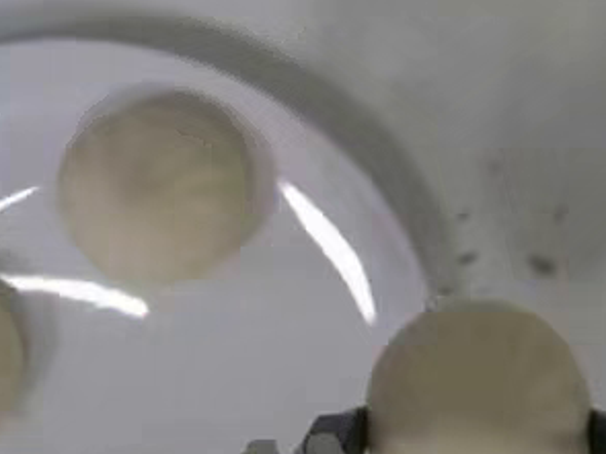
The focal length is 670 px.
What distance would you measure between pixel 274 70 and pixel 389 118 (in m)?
0.066

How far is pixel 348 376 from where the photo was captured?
0.380 meters

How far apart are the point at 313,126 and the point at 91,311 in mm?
151

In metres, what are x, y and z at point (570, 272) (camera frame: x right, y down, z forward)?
(0.162, 0.027, 0.386)

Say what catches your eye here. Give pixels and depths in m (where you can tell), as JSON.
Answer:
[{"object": "plate", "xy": [222, 309], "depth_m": 0.379}, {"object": "held bun", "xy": [475, 393]}]

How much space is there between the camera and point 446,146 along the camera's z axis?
0.380 meters

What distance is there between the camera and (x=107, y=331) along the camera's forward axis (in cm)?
37.8

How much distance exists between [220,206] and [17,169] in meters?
0.097

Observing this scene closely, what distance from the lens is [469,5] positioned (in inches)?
14.69

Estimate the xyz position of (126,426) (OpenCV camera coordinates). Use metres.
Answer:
(-0.092, 0.107, 0.382)

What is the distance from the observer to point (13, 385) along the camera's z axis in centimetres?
37.8

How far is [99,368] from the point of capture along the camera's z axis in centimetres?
38.0

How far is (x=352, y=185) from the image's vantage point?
0.377 metres

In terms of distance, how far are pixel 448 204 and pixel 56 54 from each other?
0.212 m

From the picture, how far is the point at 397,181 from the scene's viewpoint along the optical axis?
1.247 ft
